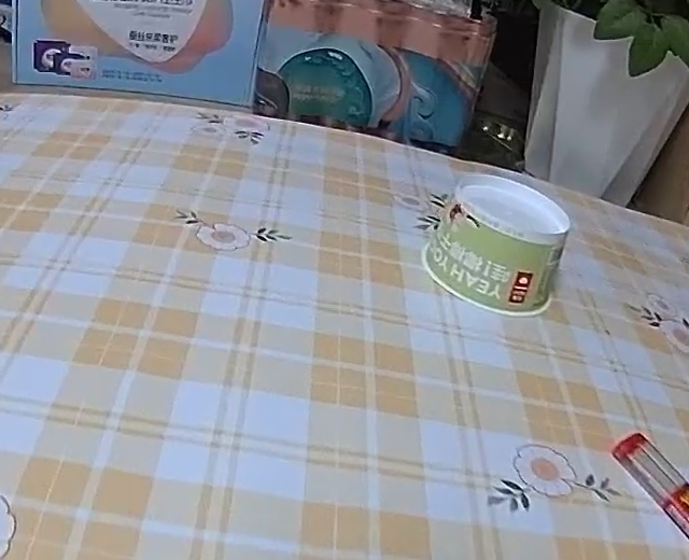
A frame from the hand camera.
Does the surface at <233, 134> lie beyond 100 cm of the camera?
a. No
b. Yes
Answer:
a.
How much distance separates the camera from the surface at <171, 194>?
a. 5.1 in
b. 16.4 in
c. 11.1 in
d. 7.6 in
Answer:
b.
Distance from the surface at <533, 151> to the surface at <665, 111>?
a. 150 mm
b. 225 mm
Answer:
a.
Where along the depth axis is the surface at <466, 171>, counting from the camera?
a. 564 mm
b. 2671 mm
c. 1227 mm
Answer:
a.
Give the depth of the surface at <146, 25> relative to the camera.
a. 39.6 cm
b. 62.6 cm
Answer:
b.
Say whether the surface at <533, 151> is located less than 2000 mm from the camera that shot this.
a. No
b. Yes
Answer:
b.
